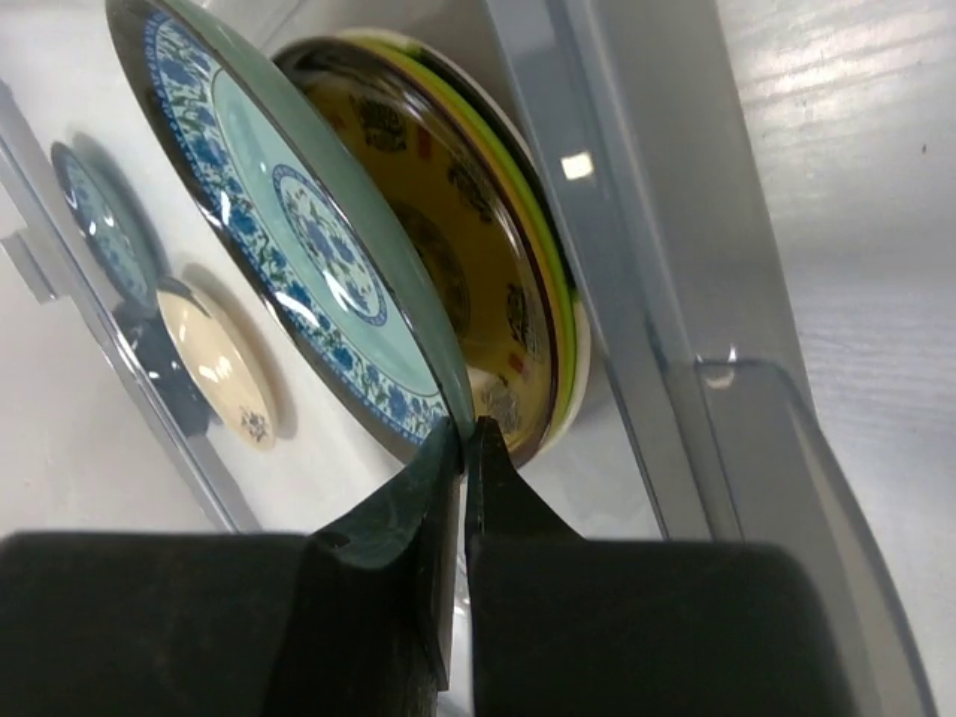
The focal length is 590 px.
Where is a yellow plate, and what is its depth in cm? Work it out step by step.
Pixel: (439, 185)
Endpoints: (345, 43), (558, 414)
Size in the image = √((558 − 345)² + (414 − 43)²) = 428 px
Real size ≈ 12.0 cm
Distance = focal length × real size / size in the image = 590 × 12.0 / 428 = 16.5 cm
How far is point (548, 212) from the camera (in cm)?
15.3
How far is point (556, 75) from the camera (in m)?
0.14
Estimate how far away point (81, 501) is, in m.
0.65
